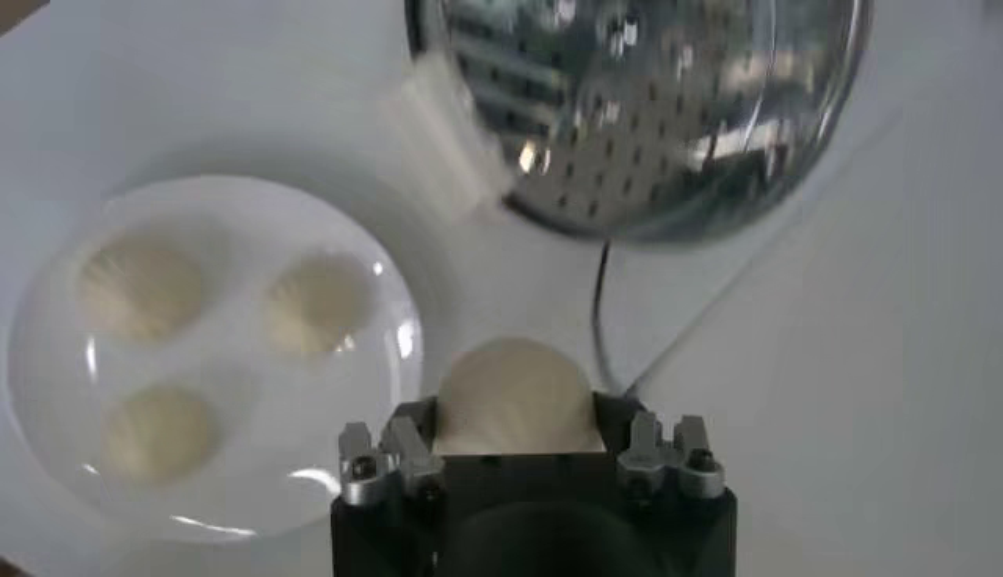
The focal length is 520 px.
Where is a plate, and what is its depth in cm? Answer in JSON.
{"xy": [245, 224], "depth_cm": 42.3}
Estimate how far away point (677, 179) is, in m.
0.39
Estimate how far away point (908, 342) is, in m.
0.69
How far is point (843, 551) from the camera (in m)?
0.68
